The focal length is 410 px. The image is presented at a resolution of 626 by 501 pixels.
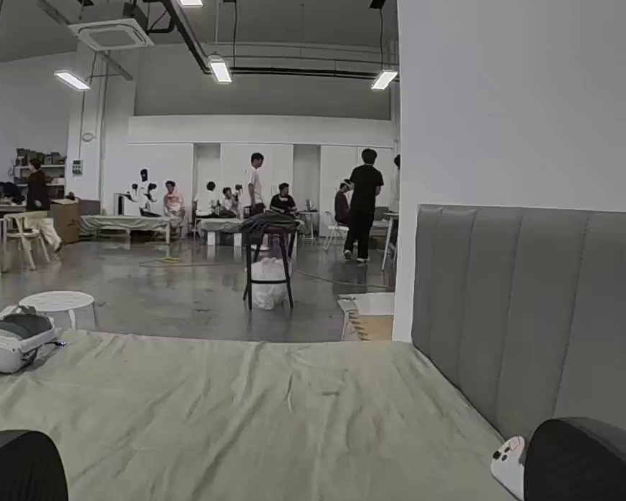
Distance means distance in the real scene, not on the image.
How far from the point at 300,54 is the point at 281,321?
20.928 feet

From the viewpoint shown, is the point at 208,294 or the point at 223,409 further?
the point at 208,294

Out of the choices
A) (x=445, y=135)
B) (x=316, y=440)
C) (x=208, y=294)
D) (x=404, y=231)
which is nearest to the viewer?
(x=316, y=440)

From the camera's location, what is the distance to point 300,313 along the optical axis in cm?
319.7

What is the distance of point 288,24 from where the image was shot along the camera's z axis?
7285mm

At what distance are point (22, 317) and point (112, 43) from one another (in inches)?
232.15

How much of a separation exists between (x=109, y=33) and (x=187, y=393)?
19.401ft

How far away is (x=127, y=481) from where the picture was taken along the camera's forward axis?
0.457 metres

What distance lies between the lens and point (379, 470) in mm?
531

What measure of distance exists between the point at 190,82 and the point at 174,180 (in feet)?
6.469

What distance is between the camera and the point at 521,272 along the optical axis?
0.578 metres

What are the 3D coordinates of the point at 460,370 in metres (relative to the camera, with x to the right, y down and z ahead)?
(0.302, 0.245, 0.778)

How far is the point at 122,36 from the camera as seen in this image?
4.969m

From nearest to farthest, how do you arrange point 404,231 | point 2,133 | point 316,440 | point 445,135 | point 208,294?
point 316,440
point 445,135
point 404,231
point 208,294
point 2,133

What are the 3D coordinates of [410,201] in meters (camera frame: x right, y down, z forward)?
(0.344, -0.172, 1.409)

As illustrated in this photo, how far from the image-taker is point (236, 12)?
7.025 metres

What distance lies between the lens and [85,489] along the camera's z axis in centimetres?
42.1

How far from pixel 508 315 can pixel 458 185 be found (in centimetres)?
44.6

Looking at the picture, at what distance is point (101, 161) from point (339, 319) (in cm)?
603.2

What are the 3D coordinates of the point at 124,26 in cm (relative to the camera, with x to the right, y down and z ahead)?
(-260.2, -309.2, 467.6)

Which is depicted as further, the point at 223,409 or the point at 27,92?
the point at 27,92

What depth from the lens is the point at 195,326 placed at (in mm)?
2730

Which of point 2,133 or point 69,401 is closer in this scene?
point 69,401
